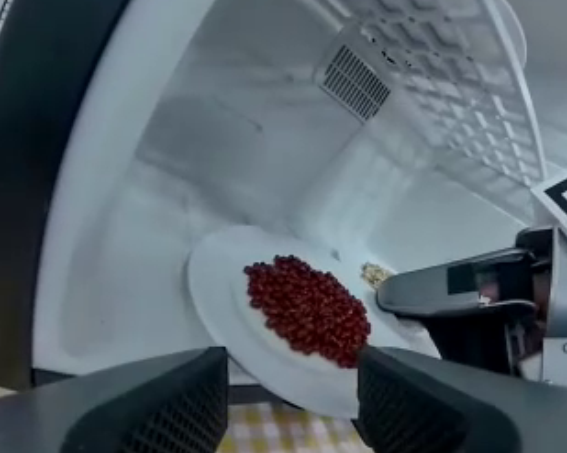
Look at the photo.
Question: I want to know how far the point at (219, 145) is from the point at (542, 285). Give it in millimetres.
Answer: 283 mm

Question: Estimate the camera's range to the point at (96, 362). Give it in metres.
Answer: 0.089 m

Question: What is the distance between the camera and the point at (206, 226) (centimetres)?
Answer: 21.6 cm

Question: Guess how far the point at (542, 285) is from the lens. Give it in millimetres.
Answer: 128 mm

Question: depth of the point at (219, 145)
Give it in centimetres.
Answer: 26.5 cm

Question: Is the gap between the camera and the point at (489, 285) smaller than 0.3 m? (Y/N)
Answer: Y

